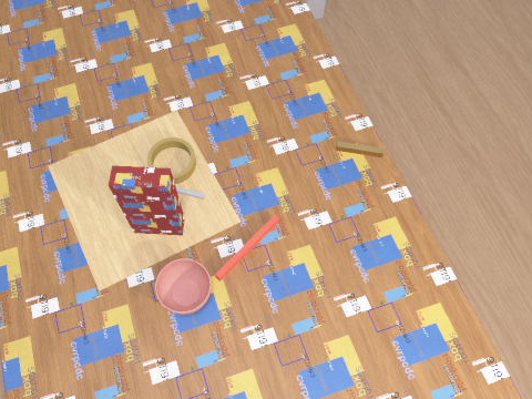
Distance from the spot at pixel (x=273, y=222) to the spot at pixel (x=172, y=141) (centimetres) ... 25.8 centimeters
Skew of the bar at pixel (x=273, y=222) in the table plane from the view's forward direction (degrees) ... 39 degrees
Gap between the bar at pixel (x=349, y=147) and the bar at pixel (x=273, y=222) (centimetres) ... 19.2 centimeters
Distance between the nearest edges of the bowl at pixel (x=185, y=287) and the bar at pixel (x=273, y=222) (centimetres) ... 1.4 centimeters
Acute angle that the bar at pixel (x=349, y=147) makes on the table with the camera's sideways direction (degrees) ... 10 degrees
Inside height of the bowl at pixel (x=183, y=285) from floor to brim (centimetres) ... 4.3 centimeters
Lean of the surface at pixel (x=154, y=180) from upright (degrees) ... 90 degrees
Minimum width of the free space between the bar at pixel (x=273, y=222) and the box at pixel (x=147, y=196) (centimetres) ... 10.0 centimeters
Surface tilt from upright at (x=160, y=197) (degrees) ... 0 degrees
